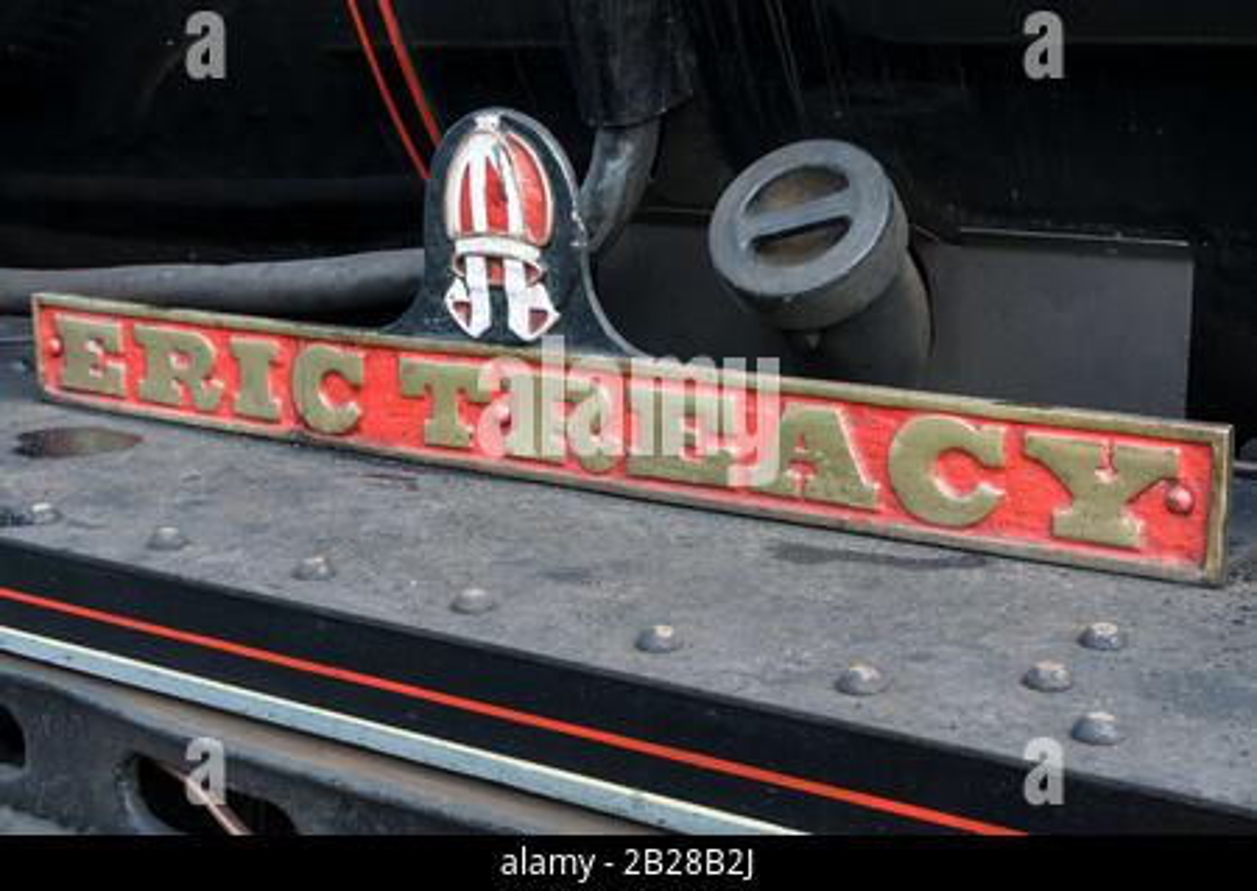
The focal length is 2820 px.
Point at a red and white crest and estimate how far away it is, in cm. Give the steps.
Pixel: (498, 230)
Edge pixels: (490, 115), (520, 339)
Apparent size = √((520 − 490)² + (339 − 115)²) = 226 px
Real size ≈ 20.2 cm
Depth = focal length × real size ÷ apparent size = 2820 × 20.2 ÷ 226 = 252.1 cm
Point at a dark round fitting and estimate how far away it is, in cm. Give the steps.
Pixel: (811, 236)
Edge pixels: (722, 275), (898, 196)
Apparent size = √((898 − 722)² + (275 − 196)²) = 193 px
Real size ≈ 16.3 cm
Depth = focal length × real size ÷ apparent size = 2820 × 16.3 ÷ 193 = 238.2 cm
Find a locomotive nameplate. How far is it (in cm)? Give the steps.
Pixel: (671, 431)
Edge pixels: (43, 347), (1224, 506)
Apparent size = √((1224 − 43)² + (506 − 347)²) = 1192 px
Real size ≈ 102.1 cm
Depth = focal length × real size ÷ apparent size = 2820 × 102.1 ÷ 1192 = 241.5 cm
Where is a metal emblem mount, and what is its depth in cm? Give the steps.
Pixel: (506, 241)
Edge pixels: (481, 113), (526, 344)
Apparent size = √((526 − 481)² + (344 − 113)²) = 235 px
Real size ≈ 21.1 cm
Depth = focal length × real size ÷ apparent size = 2820 × 21.1 ÷ 235 = 253.2 cm
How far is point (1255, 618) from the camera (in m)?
2.142
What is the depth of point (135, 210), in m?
3.061
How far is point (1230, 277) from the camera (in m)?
2.392
